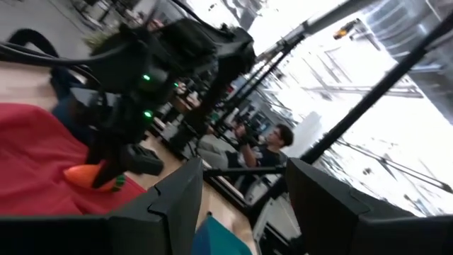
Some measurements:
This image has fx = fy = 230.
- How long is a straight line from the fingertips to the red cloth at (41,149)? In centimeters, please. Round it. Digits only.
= 37
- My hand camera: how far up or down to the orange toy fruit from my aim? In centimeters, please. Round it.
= 12 down
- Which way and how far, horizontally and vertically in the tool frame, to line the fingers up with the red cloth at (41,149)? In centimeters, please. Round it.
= 29 left, 9 down
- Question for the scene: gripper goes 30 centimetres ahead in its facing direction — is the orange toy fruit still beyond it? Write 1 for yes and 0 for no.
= 0
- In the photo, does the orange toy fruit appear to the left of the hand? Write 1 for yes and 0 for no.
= 1
